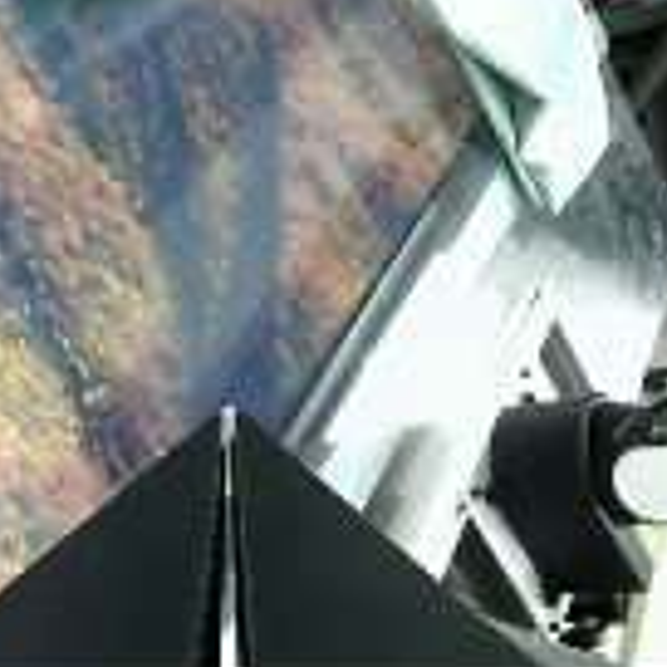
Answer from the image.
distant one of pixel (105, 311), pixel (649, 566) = Pixel (649, 566).
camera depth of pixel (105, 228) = 61 cm.
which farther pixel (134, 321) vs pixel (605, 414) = Pixel (605, 414).
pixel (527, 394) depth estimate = 90 cm.
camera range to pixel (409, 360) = 81 cm.
